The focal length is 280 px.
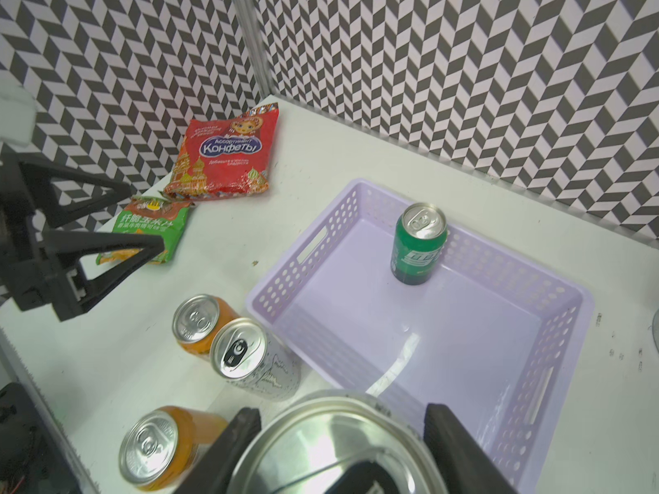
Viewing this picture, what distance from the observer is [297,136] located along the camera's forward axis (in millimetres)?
649

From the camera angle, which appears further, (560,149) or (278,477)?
(560,149)

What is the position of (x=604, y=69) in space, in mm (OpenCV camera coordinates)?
(351, -213, 366)

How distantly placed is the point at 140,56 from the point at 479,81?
598 mm

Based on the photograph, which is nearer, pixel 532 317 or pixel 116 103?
pixel 532 317

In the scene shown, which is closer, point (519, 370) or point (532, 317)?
point (519, 370)

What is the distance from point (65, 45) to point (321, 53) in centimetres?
43.0

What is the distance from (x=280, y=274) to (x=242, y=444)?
1.026 feet

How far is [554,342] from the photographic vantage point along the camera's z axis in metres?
0.318

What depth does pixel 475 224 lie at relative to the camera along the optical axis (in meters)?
0.472

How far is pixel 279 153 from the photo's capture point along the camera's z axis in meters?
0.620

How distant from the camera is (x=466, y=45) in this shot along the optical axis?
435 millimetres

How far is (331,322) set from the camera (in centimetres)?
40.4

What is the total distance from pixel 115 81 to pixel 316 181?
398 millimetres

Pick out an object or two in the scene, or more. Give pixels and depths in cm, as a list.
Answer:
- silver-topped can [321, 445]: 6.6 cm

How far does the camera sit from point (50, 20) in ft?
1.367

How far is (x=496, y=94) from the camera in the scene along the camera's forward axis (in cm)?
45.2

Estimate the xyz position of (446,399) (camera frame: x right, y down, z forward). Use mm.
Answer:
(146, 179, 341)
